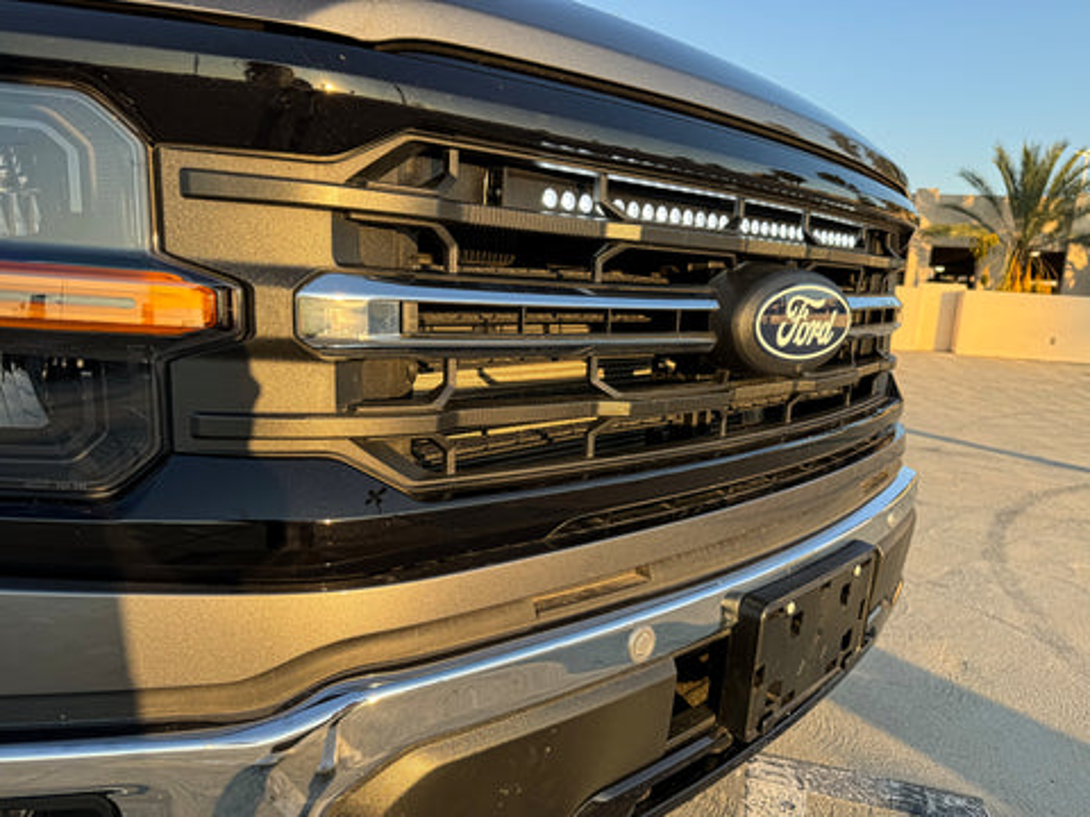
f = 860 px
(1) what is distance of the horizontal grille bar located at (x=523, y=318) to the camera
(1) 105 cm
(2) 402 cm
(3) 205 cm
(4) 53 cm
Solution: (1)
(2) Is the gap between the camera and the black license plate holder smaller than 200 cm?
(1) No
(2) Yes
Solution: (2)
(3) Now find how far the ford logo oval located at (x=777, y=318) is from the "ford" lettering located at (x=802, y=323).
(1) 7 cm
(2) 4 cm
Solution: (1)
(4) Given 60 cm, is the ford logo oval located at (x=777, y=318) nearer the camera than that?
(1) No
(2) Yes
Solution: (1)
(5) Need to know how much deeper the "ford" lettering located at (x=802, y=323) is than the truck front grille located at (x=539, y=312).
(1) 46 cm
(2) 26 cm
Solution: (2)
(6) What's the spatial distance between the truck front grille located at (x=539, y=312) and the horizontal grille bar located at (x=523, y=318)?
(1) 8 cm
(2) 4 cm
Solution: (2)
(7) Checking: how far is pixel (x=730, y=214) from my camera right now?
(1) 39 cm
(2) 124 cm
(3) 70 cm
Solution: (2)
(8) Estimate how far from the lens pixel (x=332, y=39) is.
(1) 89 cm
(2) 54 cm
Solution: (1)
